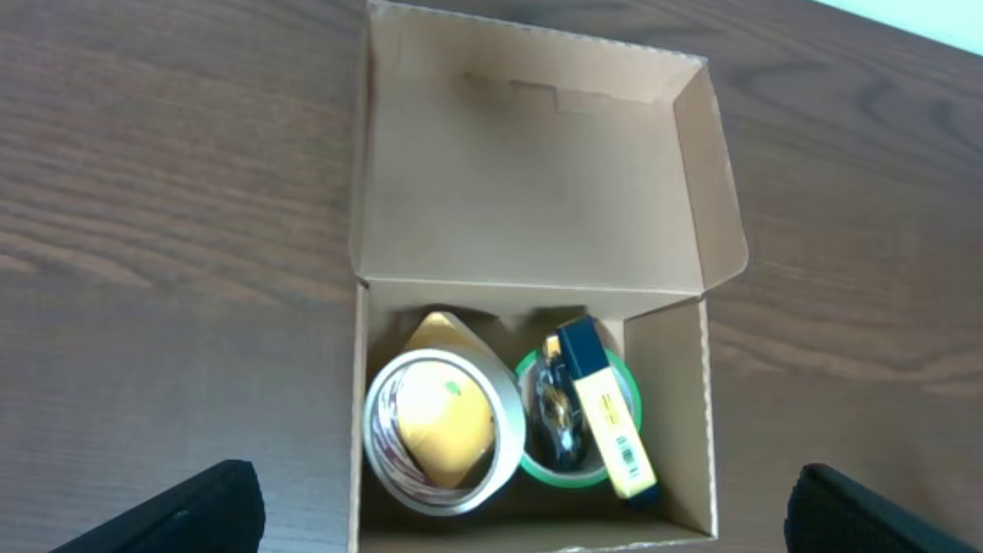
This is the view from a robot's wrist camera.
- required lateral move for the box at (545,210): right
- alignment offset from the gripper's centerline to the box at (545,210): 1.4 cm right / 2.6 cm down
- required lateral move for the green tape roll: right
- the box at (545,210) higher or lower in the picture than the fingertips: higher
